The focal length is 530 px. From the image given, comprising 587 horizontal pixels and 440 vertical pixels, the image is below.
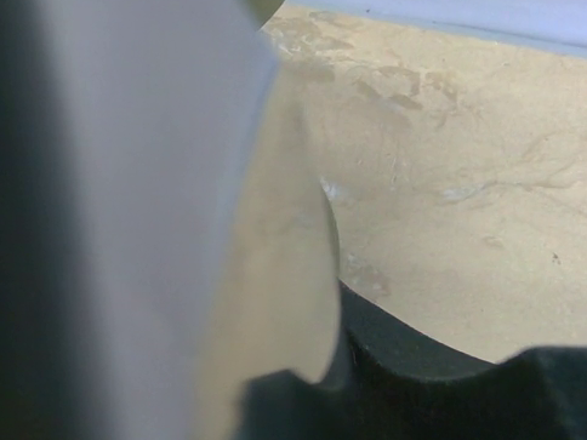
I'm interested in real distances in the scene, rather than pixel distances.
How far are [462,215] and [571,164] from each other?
2.66 inches

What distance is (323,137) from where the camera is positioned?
11.83 inches

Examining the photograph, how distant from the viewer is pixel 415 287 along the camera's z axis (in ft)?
0.831

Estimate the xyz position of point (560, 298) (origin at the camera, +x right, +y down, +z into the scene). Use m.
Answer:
(0.118, 0.035, 0.251)

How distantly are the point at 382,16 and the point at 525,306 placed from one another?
0.207 m

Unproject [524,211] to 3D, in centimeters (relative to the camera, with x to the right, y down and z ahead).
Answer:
(11.3, -0.4, 27.5)

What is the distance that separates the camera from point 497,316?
246 mm

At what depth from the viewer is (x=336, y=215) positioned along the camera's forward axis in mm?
274

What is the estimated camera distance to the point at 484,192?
0.923 ft

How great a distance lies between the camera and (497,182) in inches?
11.19

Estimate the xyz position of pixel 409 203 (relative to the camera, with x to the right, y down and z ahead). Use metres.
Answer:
(0.058, -0.009, 0.278)

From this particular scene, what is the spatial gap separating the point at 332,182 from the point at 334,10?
0.470ft

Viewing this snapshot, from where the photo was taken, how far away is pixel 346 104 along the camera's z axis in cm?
31.3

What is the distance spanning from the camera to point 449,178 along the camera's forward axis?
285mm

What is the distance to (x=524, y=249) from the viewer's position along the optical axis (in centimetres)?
26.4

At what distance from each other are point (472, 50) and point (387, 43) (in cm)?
5.1

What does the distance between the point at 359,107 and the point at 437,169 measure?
5.9 centimetres
